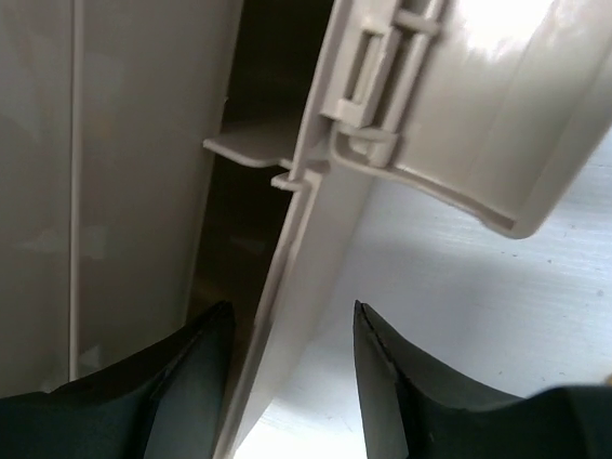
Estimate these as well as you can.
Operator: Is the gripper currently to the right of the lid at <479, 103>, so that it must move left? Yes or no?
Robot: no
